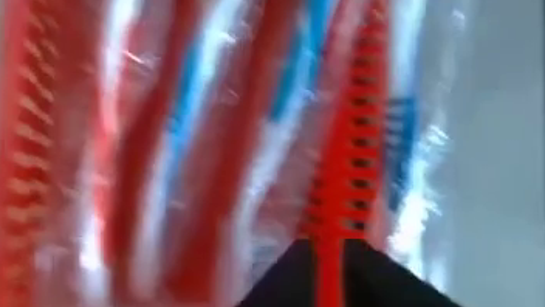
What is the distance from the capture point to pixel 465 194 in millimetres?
1406

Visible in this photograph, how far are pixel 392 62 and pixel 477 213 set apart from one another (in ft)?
4.589

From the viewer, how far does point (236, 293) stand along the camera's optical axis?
0.534ft

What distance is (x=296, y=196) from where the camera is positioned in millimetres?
165

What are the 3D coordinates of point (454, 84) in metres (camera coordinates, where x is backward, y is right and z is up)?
(-1.400, 0.513, 0.194)

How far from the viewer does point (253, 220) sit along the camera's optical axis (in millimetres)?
163

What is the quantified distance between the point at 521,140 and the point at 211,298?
5.113ft

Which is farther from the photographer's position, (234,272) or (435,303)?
(234,272)

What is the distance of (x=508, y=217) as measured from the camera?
1474 mm

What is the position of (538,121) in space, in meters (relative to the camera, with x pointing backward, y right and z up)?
(-1.544, 0.834, 0.099)

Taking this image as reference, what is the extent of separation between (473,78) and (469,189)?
0.322 meters

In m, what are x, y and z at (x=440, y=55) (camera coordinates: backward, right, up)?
(-1.384, 0.467, 0.273)

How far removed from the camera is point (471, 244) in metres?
1.408

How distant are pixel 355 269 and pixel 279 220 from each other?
3.08 inches

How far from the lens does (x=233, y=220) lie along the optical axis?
6.35 inches

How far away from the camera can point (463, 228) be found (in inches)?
55.06

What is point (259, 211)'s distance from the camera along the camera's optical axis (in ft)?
0.535

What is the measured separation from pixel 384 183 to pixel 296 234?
3.4 centimetres

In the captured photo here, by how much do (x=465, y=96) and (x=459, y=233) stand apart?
0.388 m
